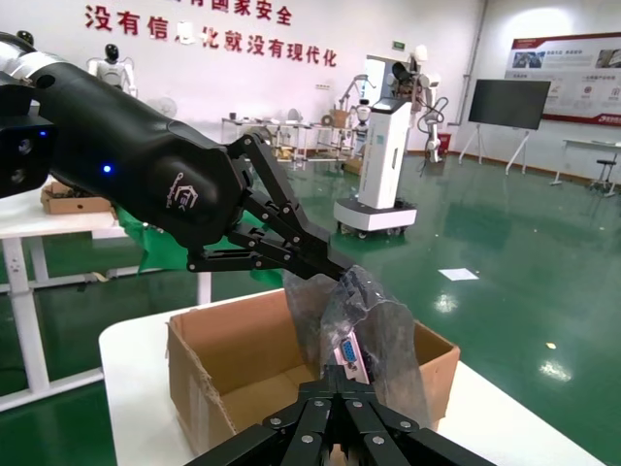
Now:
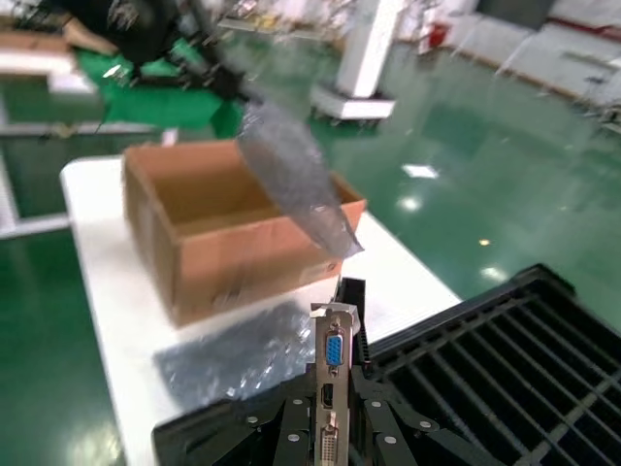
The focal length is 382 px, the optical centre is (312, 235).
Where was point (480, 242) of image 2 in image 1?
[546, 344]
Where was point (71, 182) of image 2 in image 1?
[108, 351]
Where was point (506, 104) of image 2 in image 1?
[523, 195]
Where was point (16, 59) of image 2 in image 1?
[63, 222]
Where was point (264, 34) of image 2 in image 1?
[284, 162]
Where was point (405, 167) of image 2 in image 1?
[441, 272]
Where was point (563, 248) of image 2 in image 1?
out of view
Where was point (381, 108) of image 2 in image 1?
[405, 216]
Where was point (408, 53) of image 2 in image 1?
[415, 162]
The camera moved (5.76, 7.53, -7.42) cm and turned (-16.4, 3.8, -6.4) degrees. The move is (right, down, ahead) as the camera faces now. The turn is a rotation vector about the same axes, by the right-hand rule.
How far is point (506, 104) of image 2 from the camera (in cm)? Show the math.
Same point in image 1: (523, 195)
Lens distortion: small
Without the rotation = (523, 195) rotated by (16.4, -3.8, 6.4) degrees = (513, 106)
Disparity in x = 513 - 506 = 7 px, too small to triangulate
Estimated depth ≈ 533.6 cm
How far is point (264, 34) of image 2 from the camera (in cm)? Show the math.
Same point in image 1: (284, 162)
Lens distortion: small
Without the rotation = (284, 162) rotated by (16.4, -3.8, 6.4) degrees = (270, 33)
Disparity in x = 270 - 264 = 6 px, too small to triangulate
Estimated depth ≈ 540.4 cm
